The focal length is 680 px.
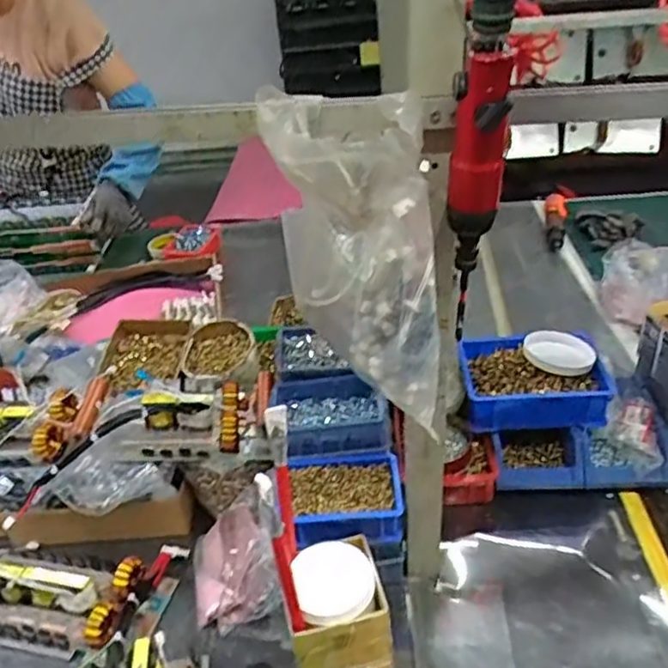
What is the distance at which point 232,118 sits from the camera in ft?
1.708

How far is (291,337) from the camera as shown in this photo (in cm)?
94.8

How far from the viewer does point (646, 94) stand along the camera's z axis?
515 millimetres

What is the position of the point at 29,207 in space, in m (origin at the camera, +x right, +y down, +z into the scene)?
(-0.764, -0.318, 1.702)

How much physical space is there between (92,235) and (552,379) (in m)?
1.148

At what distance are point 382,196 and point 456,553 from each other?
1.865 ft

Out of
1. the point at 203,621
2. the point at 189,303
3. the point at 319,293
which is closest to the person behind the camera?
the point at 319,293

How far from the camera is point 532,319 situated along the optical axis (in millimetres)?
1519

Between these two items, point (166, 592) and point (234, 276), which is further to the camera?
point (234, 276)

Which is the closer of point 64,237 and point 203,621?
point 203,621

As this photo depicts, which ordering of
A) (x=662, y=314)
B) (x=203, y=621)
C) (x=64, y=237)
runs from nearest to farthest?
(x=203, y=621)
(x=662, y=314)
(x=64, y=237)

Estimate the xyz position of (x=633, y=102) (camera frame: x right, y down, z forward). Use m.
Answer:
(0.236, -0.183, 0.536)

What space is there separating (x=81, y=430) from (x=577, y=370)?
0.690 meters

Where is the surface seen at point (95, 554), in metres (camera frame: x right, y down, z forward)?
(-0.332, 0.307, 0.945)

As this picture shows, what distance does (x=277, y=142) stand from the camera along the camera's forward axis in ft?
1.573

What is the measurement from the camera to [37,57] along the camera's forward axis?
155.5cm

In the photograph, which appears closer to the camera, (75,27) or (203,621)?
(203,621)

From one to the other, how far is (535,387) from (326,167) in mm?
569

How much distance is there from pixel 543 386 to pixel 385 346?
19.28 inches

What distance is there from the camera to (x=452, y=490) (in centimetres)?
93.9

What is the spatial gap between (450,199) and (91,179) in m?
1.372

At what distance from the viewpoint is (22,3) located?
1.494m

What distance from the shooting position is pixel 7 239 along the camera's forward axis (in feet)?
5.382
